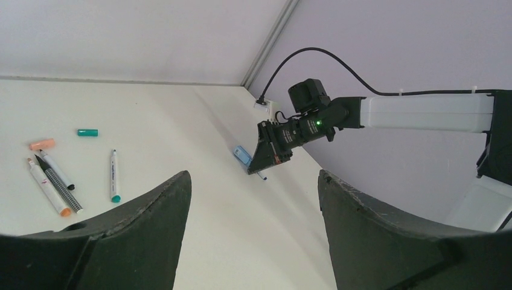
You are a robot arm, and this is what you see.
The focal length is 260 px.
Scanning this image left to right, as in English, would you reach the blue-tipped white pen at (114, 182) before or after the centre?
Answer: before
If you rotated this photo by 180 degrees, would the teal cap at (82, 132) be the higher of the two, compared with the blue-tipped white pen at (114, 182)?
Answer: no
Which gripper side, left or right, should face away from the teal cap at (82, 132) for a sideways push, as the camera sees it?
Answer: right
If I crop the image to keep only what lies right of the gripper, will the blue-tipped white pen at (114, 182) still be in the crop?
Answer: no
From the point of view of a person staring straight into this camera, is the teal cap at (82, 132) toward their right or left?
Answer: right
